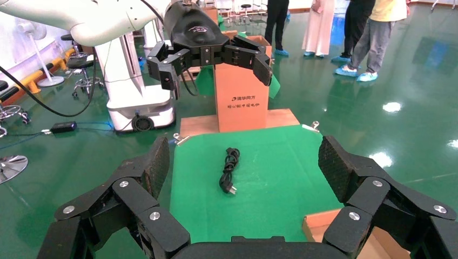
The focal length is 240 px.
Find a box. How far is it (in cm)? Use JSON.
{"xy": [241, 91], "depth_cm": 179.7}
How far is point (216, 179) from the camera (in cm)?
77.8
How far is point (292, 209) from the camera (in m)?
0.67
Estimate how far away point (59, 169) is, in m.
1.99
